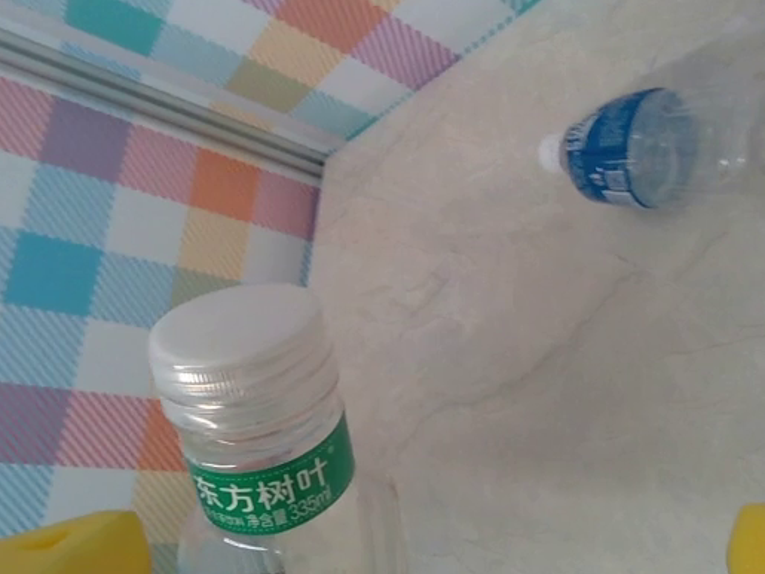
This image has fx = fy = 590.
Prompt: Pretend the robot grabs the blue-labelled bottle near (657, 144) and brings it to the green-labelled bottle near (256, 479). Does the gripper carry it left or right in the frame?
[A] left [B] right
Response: A

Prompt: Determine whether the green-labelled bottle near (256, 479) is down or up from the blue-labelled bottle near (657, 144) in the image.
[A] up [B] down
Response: B

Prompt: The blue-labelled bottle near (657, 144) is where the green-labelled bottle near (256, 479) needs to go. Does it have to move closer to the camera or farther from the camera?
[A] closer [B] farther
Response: B

